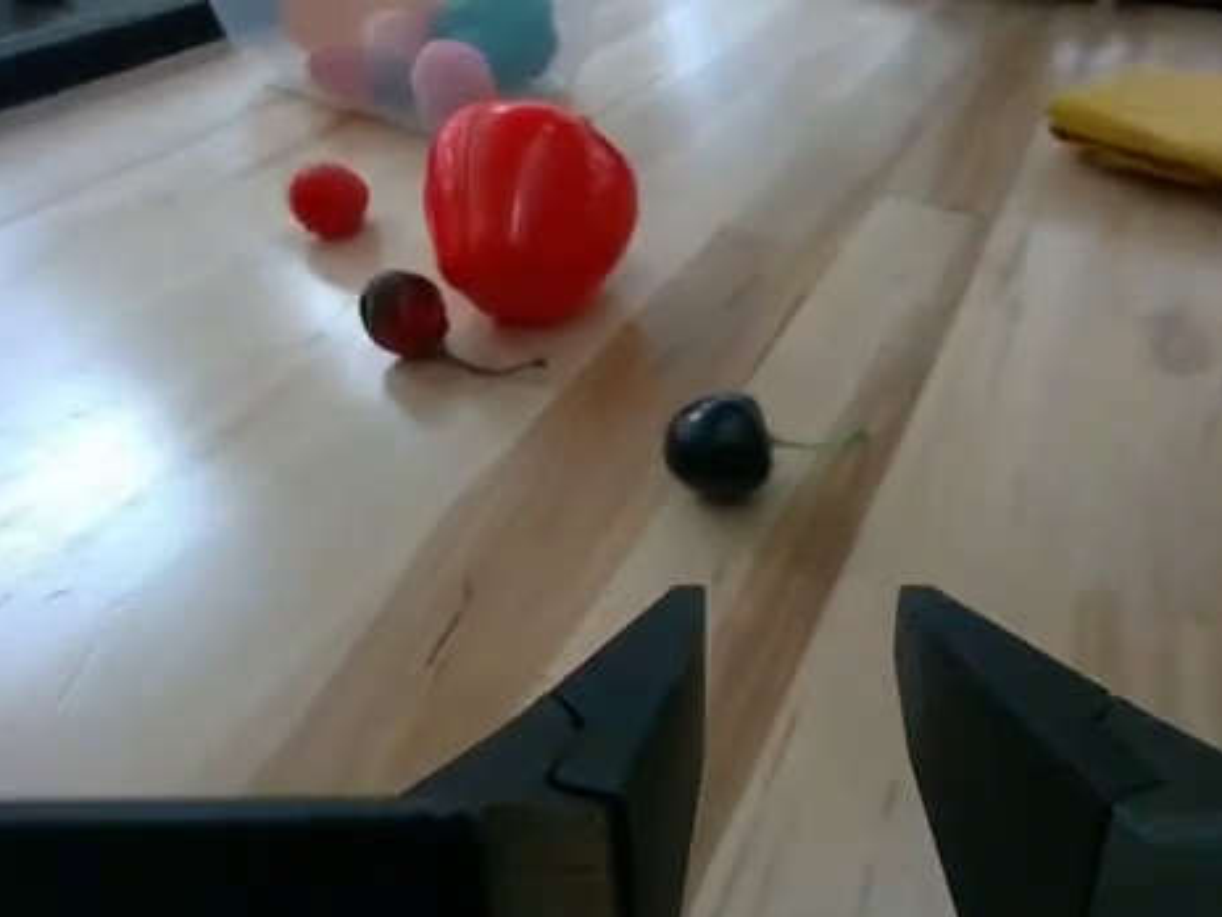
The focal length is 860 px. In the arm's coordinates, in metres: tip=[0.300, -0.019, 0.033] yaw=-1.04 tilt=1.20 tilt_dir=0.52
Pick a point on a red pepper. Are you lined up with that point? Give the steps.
Red pepper: at (530, 204)
Where the gripper would land if it went straight down: (790, 822)
Offset right in the picture ≈ -0.064 m
Offset up in the picture ≈ 0.146 m
Picture right, in the arm's axes = (cos(yaw), sin(yaw)) = (cos(-1.04), sin(-1.04)) = (0.506, -0.862)
Picture up, in the arm's axes = (-sin(yaw), cos(yaw)) = (0.862, 0.506)
Move = offset right × picture right + offset up × picture up = -0.064 × (0.506, -0.862) + 0.146 × (0.862, 0.506) = (0.093, 0.129) m
New position = tip + move = (0.300, -0.019) + (0.093, 0.129) = (0.393, 0.110) m
Length of the move = √(0.093² + 0.129²) = 0.159 m
Lined up (within 0.02 m)? 0.159 ≥ 0.02, so no
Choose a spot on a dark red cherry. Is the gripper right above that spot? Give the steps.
Dark red cherry: at (404, 312)
Where the gripper would land if it went straight down: (790, 822)
Offset right in the picture ≈ -0.099 m
Offset up in the picture ≈ 0.130 m
Picture right, in the arm's axes = (cos(yaw), sin(yaw)) = (cos(-1.04), sin(-1.04)) = (0.506, -0.862)
Picture up, in the arm's axes = (-sin(yaw), cos(yaw)) = (0.862, 0.506)
Move = offset right × picture right + offset up × picture up = -0.099 × (0.506, -0.862) + 0.130 × (0.862, 0.506) = (0.062, 0.151) m
New position = tip + move = (0.300, -0.019) + (0.062, 0.151) = (0.362, 0.132) m
Length of the move = √(0.062² + 0.151²) = 0.163 m
Lined up (within 0.02 m)? 0.163 ≥ 0.02, so no
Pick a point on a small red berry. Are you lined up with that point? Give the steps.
Small red berry: at (333, 196)
Where the gripper would land if it went straight down: (790, 822)
Offset right in the picture ≈ -0.143 m
Offset up in the picture ≈ 0.200 m
Picture right, in the arm's axes = (cos(yaw), sin(yaw)) = (cos(-1.04), sin(-1.04)) = (0.506, -0.862)
Picture up, in the arm's axes = (-sin(yaw), cos(yaw)) = (0.862, 0.506)
Move = offset right × picture right + offset up × picture up = -0.143 × (0.506, -0.862) + 0.200 × (0.862, 0.506) = (0.100, 0.224) m
New position = tip + move = (0.300, -0.019) + (0.100, 0.224) = (0.400, 0.205) m
Length of the move = √(0.100² + 0.224²) = 0.245 m
Lined up (within 0.02 m)? 0.245 ≥ 0.02, so no
